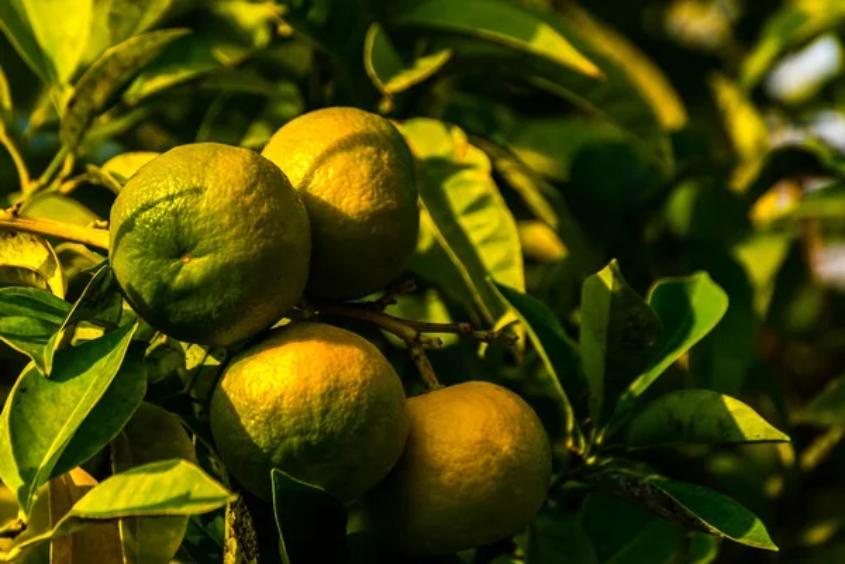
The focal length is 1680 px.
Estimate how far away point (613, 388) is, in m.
0.590
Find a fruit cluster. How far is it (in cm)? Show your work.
Location: (321, 374)
Endpoints: (182, 150), (482, 543)
Apparent size = sqrt((482 - 182)^2 + (543 - 150)^2) = 494 px
True size: about 14.7 cm
Distance from the camera = focal length * true size / apparent size = 1680 * 14.7 / 494 = 50.0 cm
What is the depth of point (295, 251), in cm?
50.0
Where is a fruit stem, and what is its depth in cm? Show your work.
Location: (411, 325)
Endpoints: (310, 305), (514, 341)
Apparent size = sqrt((514 - 310)^2 + (341 - 305)^2) = 207 px
True size: about 6.7 cm
Distance from the camera = focal length * true size / apparent size = 1680 * 6.7 / 207 = 54.4 cm
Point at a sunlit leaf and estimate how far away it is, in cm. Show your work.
Location: (466, 210)
Endpoints: (426, 119), (503, 312)
Apparent size = sqrt((503 - 426)^2 + (312 - 119)^2) = 208 px
True size: about 7.8 cm
Distance from the camera = focal length * true size / apparent size = 1680 * 7.8 / 208 = 63.0 cm
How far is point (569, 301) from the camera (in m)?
0.722
